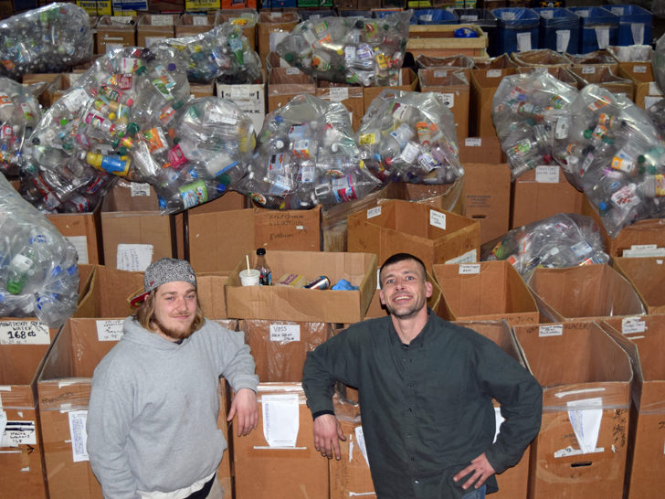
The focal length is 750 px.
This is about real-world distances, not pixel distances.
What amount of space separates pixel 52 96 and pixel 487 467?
360 centimetres

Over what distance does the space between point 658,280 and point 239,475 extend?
7.24 feet

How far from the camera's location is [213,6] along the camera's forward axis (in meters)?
7.48

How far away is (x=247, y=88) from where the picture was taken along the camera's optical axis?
481 cm

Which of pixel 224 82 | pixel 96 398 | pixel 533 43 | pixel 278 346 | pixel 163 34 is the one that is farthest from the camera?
pixel 533 43

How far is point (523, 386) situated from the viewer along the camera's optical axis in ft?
7.43

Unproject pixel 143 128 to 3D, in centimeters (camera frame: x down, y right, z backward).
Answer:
(-61, -95, -378)

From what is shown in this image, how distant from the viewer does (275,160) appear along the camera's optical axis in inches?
153

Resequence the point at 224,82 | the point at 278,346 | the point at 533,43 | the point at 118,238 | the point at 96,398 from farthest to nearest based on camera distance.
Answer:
the point at 533,43, the point at 224,82, the point at 118,238, the point at 278,346, the point at 96,398

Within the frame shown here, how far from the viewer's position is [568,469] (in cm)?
268

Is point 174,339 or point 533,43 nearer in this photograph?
point 174,339

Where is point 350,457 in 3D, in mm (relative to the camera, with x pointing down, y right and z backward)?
(756, 65, -2716)

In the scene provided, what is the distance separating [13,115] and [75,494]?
7.00 feet

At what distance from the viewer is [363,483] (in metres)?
2.75

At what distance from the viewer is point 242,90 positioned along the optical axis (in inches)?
190

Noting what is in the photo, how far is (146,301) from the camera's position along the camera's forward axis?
2.31 meters

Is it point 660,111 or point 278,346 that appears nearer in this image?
point 278,346

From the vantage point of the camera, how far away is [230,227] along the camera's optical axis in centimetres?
378

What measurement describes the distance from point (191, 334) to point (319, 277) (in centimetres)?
109

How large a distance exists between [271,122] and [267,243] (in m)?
0.70

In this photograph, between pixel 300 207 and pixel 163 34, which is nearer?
pixel 300 207

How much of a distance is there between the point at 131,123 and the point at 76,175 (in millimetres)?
425

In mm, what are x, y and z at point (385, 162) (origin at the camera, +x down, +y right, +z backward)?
(-464, 284, -3965)
